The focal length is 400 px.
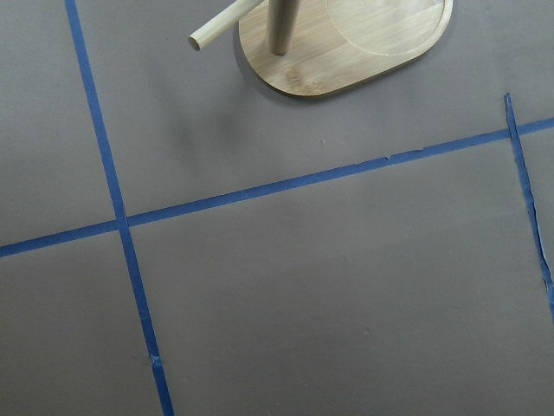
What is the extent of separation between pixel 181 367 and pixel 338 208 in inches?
8.53

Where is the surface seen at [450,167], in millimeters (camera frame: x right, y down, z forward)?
(175, -43, 408)

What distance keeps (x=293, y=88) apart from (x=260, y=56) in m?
0.044

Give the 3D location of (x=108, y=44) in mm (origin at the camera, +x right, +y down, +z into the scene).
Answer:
(-162, -159, 386)

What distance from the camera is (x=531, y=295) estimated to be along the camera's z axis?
0.413 m

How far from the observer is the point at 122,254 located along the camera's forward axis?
0.385 meters

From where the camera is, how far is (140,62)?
1.273ft

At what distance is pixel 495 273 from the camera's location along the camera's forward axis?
0.410 metres

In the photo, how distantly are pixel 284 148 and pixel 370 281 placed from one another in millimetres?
157

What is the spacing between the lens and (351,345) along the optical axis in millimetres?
399

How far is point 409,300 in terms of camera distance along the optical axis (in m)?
0.404

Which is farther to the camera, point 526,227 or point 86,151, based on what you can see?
point 526,227

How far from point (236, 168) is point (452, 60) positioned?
245 millimetres

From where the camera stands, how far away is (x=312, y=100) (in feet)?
1.309

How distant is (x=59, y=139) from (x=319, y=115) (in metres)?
0.251

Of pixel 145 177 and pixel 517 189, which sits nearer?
pixel 145 177

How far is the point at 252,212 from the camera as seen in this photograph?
0.394 metres

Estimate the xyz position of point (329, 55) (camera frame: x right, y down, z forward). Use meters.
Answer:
(0.050, -0.150, 0.391)

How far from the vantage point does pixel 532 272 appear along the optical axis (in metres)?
0.413

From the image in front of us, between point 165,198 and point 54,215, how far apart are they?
0.105 metres
